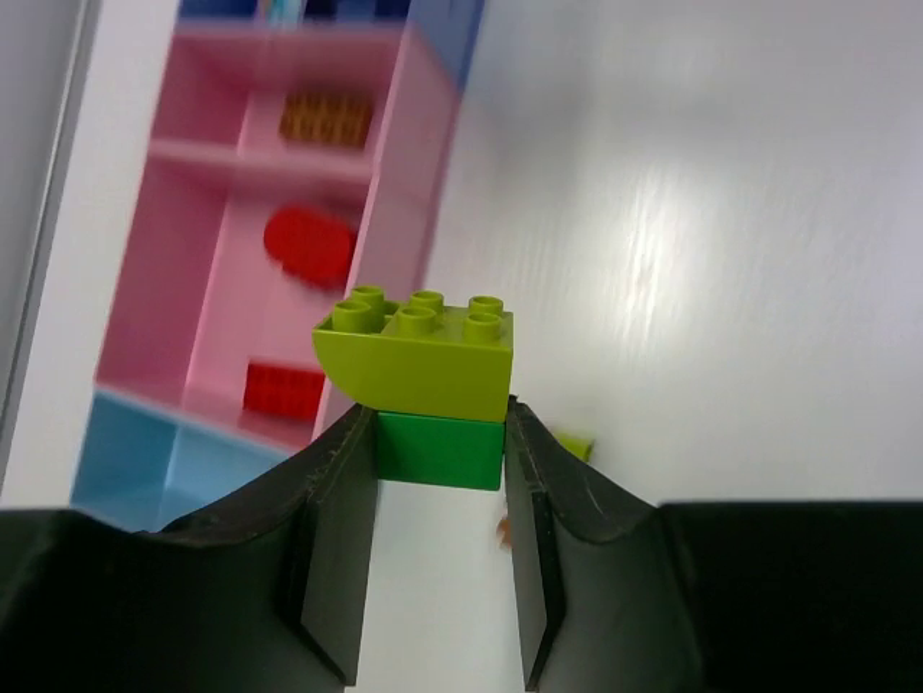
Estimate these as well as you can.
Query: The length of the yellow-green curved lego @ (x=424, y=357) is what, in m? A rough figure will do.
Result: 0.05 m end to end.
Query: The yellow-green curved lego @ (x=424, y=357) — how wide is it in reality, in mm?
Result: I'd put it at 31 mm.
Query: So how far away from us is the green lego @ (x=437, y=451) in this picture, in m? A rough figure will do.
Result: 0.14 m or so.
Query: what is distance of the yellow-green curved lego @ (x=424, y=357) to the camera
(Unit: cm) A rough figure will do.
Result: The depth is 13 cm.
